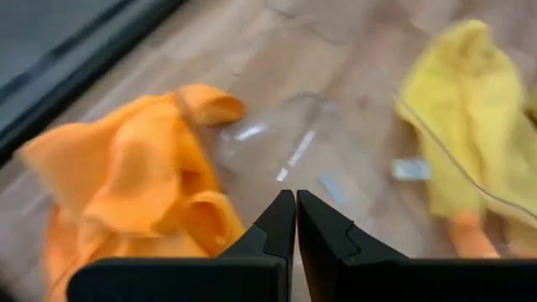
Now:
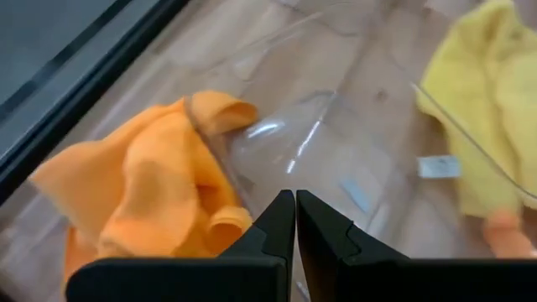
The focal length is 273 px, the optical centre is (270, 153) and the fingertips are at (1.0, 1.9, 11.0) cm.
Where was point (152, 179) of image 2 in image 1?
[138, 161]
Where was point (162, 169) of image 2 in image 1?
[149, 153]
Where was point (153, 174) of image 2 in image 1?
[139, 157]
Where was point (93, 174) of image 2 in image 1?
[82, 154]
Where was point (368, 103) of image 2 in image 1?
[351, 107]
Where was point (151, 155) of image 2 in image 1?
[140, 139]
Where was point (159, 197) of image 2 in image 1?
[143, 179]
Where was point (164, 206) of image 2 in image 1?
[148, 187]
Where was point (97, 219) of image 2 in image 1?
[81, 196]
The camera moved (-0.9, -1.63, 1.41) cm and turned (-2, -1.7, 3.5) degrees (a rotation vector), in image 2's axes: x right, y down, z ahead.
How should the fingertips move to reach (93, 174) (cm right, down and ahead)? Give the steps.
In image 1: (82, 154)
Lens distortion: small
Without the rotation = (82, 154) rotated by (2, 1.7, -3.5) degrees = (94, 156)
Disparity in y = 156 - 174 = -18 px
Pixels from centre = 156 - 153 = 3 px
Depth = (focal length × move down - pixels from centre × move ahead) / disparity = (273 × (-1.63) - 3 × 1.41) / (-18) = (-444.99 - 4.23) / (-18) = -449.22 / (-18) = 25.0 cm
Right of the camera ≈ -16.5 cm
Down from the camera ≈ 1.9 cm
From the fingertips = (right, down, depth) - fingertips = (-16.5, 1.9, 25.0) - (1.0, 1.9, 11.0) = (-17.5, 0.0, 14.0) cm
Between the fingers? no
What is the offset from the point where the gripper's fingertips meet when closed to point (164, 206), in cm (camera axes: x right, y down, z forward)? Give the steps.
In image 1: (148, 187)
Lens distortion: small
Without the rotation = (148, 187) rotated by (2, 1.7, -3.5) degrees = (160, 184)
Disparity in y = 184 - 206 = -22 px
Pixels from centre = 184 - 153 = 31 px
Depth = (focal length × move down - pixels from centre × move ahead) / disparity = (273 × (-1.63) - 31 × 1.41) / (-22) = (-444.99 - 43.71) / (-22) = -488.7 / (-22) = 22.2 cm
Right of the camera = (x - centre x) × depth / focal length = (164 - 270) × 22.2 / 273 = -8.6 cm
Down from the camera = (y - centre y) × depth / focal length = (206 - 153) × 22.2 / 273 = 4.3 cm
From the fingertips = (right, down, depth) - fingertips = (-8.6, 4.3, 22.2) - (1.0, 1.9, 11.0) = (-9.6, 2.4, 11.2) cm
Between the fingers? no
